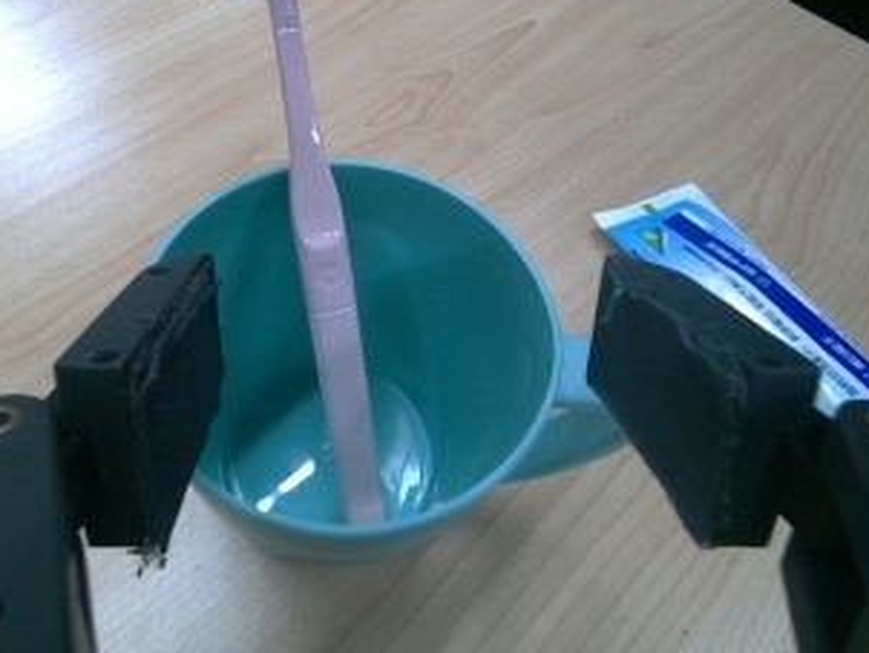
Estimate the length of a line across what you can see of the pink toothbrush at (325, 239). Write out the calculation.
Real size ≈ 1.1 cm
Edges: (298, 244), (344, 237)
Apparent size = √((344 − 298)² + (244 − 237)²) = 47 px
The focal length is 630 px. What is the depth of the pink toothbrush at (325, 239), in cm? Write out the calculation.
Distance from the camera = focal length × real size ÷ apparent size = 630 × 1.1 ÷ 47 = 14.7 cm
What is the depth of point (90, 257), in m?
0.25
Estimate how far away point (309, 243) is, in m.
0.15
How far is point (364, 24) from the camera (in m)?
0.34
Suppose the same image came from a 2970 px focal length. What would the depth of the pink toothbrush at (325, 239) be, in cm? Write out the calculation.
Distance from the camera = focal length × real size ÷ apparent size = 2970 × 1.1 ÷ 47 = 69.5 cm
